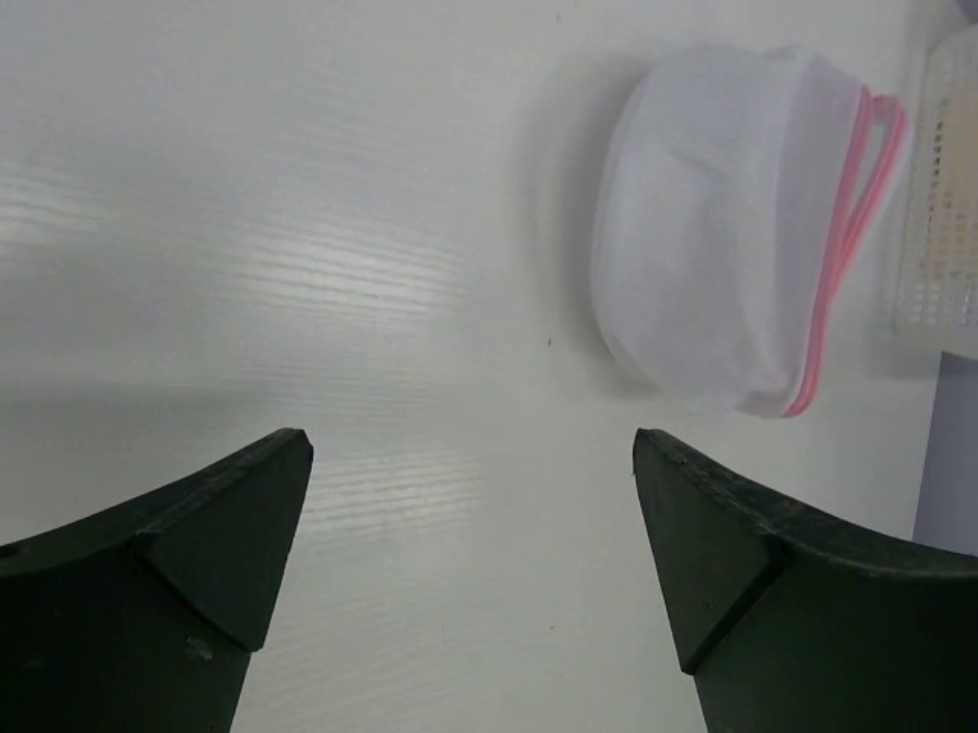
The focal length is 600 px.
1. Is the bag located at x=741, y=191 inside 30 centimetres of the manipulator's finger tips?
yes
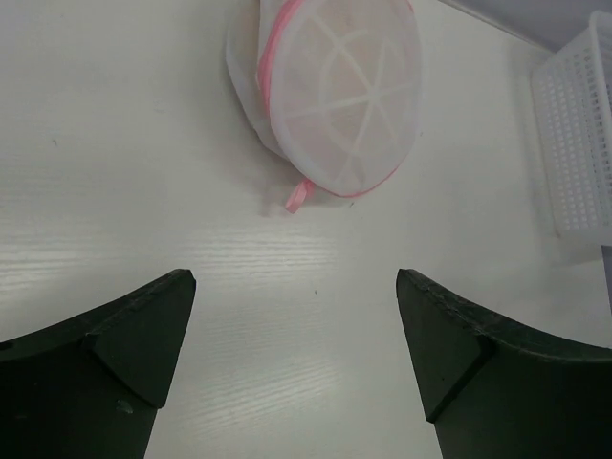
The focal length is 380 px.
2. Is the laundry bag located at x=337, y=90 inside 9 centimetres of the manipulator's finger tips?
no
